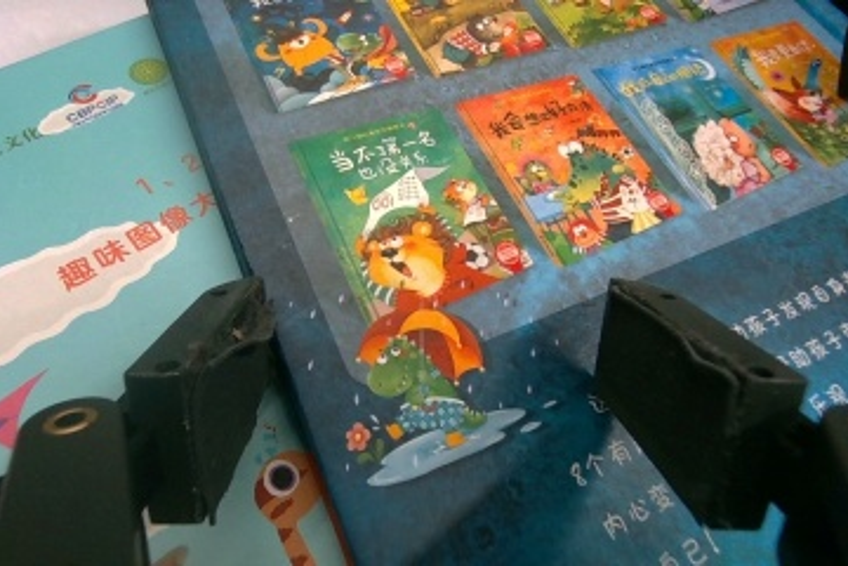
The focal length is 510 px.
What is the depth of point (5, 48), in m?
0.172
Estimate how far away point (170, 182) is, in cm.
12.2
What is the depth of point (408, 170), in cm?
12.6
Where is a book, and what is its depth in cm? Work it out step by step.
Location: (721, 149)
Edges: (645, 56), (757, 190)
Size in the image = sqrt((757 - 645)^2 + (190 - 56)^2) = 175 px
Physical size ≈ 5.2 cm
Depth = focal length * physical size / size in the image = 510 * 5.2 / 175 = 15.2 cm
